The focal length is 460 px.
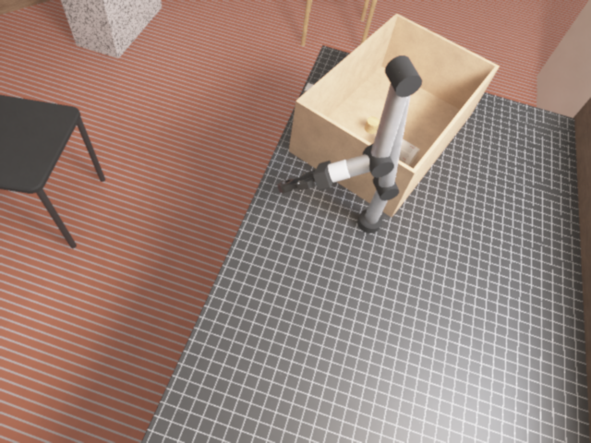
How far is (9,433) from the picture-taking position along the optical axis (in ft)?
5.359

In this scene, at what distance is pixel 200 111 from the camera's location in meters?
2.571

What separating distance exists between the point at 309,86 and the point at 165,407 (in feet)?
3.719

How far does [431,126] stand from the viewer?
163.9 cm

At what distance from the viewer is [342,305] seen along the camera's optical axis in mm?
1236

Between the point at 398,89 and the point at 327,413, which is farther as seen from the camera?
the point at 327,413

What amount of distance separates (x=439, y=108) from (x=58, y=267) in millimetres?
1707

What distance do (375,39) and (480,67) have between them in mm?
370

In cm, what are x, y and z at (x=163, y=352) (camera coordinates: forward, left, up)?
(184.2, 53.1, -52.7)

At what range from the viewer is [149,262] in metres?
2.044

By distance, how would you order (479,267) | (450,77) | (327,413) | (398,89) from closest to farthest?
(398,89) → (327,413) → (479,267) → (450,77)

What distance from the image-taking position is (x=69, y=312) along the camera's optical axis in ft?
6.192

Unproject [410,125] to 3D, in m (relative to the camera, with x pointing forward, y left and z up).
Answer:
(1.632, -0.411, 0.345)

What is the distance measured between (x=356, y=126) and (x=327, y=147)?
274 millimetres

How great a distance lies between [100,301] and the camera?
192.6 centimetres

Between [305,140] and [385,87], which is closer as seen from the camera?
[305,140]

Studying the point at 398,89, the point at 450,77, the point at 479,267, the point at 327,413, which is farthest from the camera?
the point at 450,77

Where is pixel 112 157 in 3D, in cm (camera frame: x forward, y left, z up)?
(233.4, 93.7, 32.8)

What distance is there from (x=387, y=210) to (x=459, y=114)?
0.356 m

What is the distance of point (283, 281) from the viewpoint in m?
1.257

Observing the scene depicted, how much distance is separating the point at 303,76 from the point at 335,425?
222.6cm

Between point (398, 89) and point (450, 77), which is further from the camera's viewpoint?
point (450, 77)

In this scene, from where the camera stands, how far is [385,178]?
1162mm
